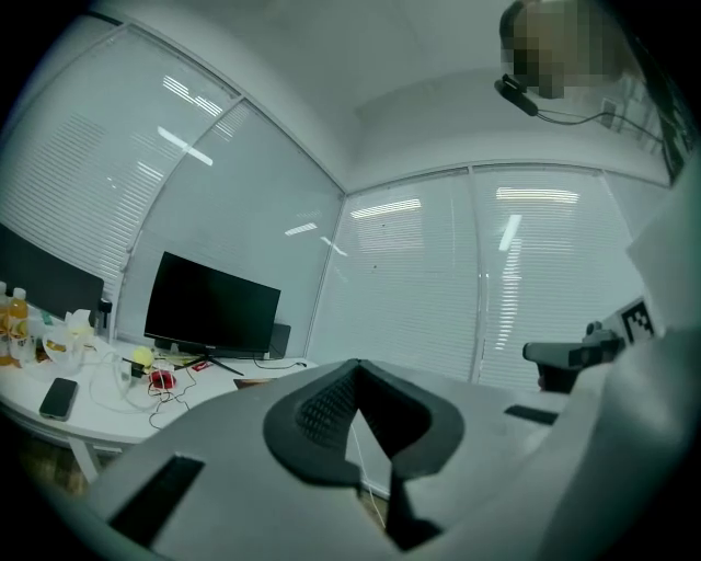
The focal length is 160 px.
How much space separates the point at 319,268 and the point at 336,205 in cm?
68.3

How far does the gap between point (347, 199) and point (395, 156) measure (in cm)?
70.6

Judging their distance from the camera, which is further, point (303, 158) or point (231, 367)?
point (303, 158)

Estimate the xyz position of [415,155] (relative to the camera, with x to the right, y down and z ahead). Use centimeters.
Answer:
(62.1, -122.2, 133.8)

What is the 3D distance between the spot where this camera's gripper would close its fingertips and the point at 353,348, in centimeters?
107.1

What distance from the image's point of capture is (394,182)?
136.0cm

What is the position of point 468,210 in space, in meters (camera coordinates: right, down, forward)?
(0.782, -0.464, 0.937)

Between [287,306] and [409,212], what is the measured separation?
116.8 centimetres

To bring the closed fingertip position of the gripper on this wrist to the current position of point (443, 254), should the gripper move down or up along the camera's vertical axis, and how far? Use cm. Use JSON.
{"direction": "up", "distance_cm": 21.0}

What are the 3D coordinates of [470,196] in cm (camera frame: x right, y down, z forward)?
(83.3, -58.5, 94.9)

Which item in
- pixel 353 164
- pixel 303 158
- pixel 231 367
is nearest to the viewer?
pixel 231 367

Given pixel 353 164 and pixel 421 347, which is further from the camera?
pixel 353 164

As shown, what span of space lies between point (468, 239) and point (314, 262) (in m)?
1.15

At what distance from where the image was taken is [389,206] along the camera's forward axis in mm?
1307

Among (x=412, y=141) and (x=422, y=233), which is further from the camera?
(x=412, y=141)

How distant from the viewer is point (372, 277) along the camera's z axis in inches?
46.63

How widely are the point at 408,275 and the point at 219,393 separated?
1148mm

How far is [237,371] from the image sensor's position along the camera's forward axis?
0.67m

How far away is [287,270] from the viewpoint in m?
1.17

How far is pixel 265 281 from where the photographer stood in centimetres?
103.6

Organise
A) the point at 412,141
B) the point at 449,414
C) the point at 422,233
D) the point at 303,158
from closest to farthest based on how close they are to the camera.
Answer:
the point at 449,414
the point at 422,233
the point at 303,158
the point at 412,141

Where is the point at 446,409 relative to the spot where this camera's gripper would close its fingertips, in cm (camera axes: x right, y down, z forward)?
(3.0, -0.2, -5.9)

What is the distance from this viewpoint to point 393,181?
1.36m

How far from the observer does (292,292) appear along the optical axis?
121.0 centimetres

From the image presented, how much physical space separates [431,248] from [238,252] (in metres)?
1.22

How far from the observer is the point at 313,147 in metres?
1.28

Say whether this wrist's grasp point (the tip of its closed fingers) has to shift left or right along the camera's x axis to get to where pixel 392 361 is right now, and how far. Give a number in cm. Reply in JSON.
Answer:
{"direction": "right", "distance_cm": 23.6}
